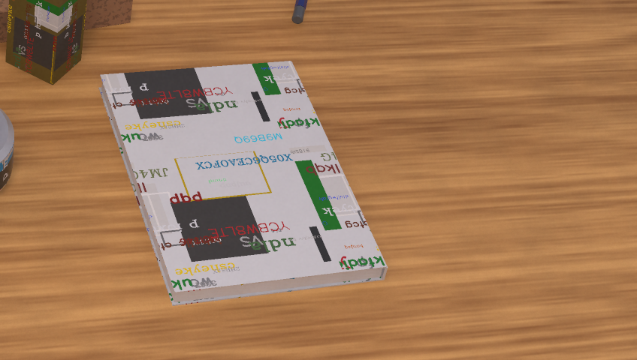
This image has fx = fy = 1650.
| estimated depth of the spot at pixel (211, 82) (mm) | 1182 |
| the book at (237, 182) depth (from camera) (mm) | 1110 |
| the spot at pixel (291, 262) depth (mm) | 1064 |
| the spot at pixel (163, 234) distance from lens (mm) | 1063 |
